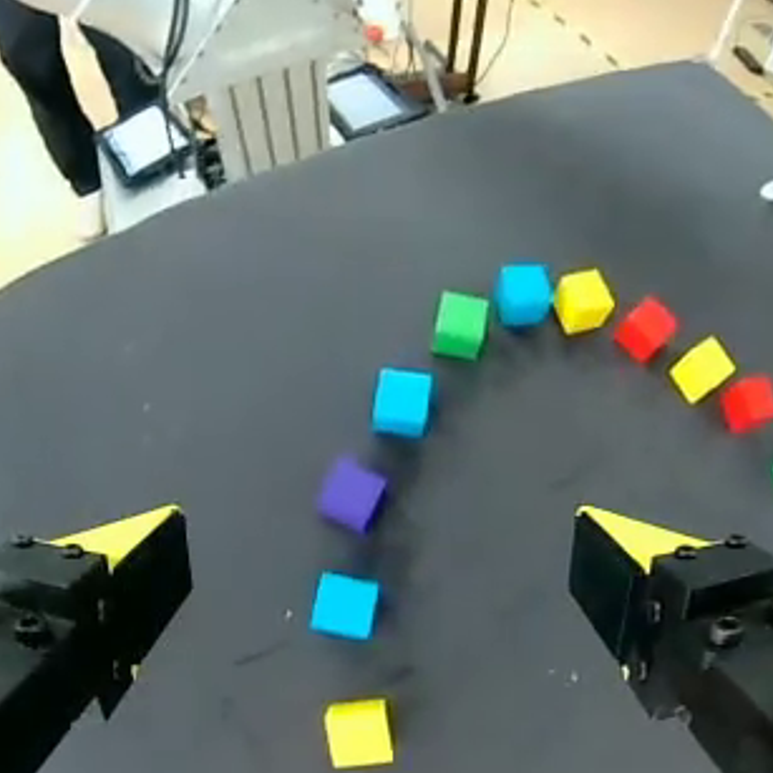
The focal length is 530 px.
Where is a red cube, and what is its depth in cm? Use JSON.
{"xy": [648, 328], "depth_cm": 33.7}
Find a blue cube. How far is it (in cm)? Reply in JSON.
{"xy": [346, 600], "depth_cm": 24.6}
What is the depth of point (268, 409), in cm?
32.9
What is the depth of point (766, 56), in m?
2.10
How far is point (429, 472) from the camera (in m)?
0.31
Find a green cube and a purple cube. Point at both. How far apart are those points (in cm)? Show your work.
Green cube: pixel (464, 315), depth ≈ 33.4 cm
Purple cube: pixel (351, 492), depth ≈ 27.5 cm
Offset across the image ≈ 11.7 cm
Depth offset = 33.4 - 27.5 = 5.9 cm
Straight-line distance = √(offset across the image² + depth offset²) = √(11.7² + 5.9²) = 13.1 cm
